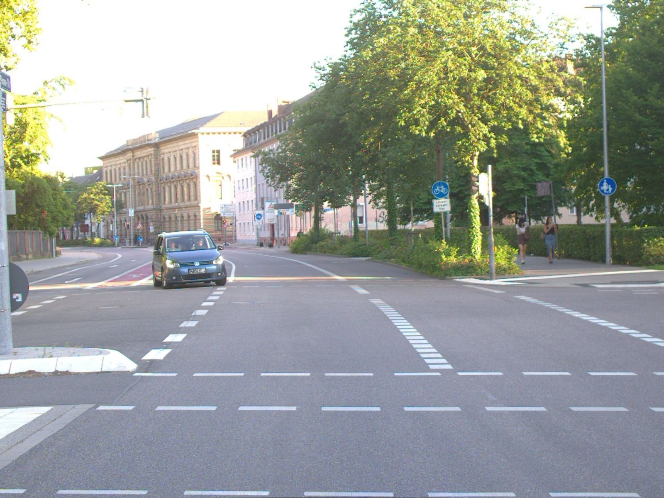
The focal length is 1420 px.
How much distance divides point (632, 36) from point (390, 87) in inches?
595

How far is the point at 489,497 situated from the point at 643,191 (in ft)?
140

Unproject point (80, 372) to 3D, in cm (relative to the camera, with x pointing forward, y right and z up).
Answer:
(1538, -272, -132)

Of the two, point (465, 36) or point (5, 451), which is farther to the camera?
point (465, 36)

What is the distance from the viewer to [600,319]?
77.6 ft

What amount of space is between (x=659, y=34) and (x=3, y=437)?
41.5 m

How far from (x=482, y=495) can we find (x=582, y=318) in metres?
15.8

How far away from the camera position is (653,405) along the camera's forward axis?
12.6m

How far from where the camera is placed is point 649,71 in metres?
47.3

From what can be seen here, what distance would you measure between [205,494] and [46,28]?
32.8 m

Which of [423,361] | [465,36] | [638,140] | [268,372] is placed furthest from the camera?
[638,140]

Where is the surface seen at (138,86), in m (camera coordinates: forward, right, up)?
(41.57, -5.66, 4.73)

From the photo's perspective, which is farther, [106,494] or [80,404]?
[80,404]

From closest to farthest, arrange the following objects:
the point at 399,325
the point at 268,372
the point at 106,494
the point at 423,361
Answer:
1. the point at 106,494
2. the point at 268,372
3. the point at 423,361
4. the point at 399,325

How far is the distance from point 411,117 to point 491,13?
4154mm

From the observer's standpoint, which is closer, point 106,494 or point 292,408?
point 106,494

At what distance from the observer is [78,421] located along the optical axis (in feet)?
37.8

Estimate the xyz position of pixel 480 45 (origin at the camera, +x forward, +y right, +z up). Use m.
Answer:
(41.65, 4.35, 5.93)

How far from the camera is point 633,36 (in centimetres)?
5451

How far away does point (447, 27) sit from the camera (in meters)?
42.3

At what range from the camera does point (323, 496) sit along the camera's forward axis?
325 inches

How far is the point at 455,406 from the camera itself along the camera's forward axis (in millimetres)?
12507

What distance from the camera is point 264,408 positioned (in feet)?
40.5
